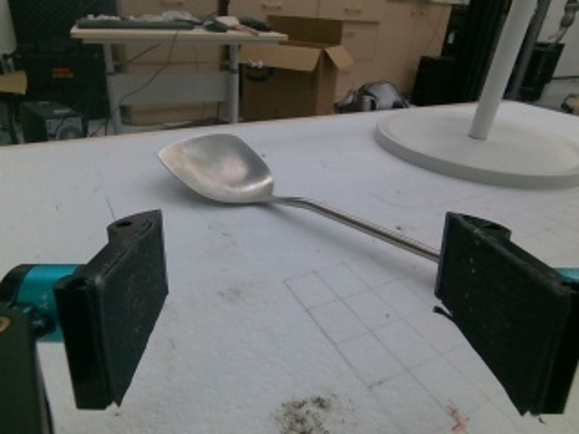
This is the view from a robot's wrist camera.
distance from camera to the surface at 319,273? 0.217 m from the camera.
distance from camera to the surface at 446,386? 0.160 m from the camera.
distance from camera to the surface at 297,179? 0.324 m from the camera.
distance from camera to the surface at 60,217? 0.246 m from the camera.
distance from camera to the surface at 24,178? 0.291 m from the camera.
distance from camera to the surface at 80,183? 0.291 m from the camera.
